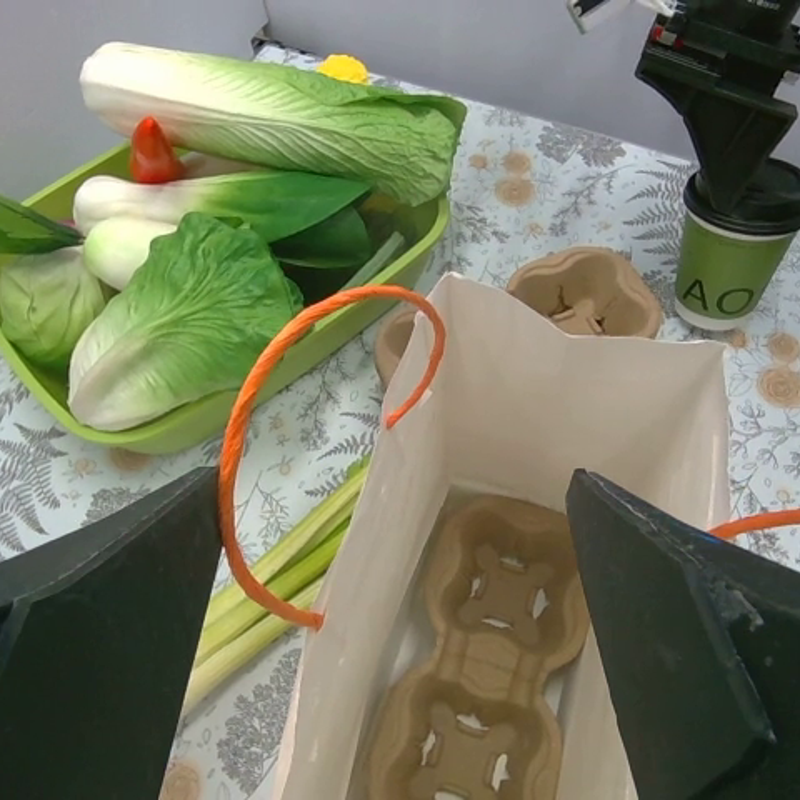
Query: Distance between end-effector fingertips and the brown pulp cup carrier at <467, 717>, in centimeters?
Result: 32.6 cm.
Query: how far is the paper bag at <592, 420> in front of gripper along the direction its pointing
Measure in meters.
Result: 0.106 m.
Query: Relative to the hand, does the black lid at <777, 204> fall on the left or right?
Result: Right.
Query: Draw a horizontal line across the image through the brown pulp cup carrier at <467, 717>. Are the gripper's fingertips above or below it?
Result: Above.
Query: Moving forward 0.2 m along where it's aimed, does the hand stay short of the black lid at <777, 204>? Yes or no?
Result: Yes.
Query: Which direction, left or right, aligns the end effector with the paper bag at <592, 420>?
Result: Right.
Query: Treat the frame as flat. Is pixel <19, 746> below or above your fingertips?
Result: Below.
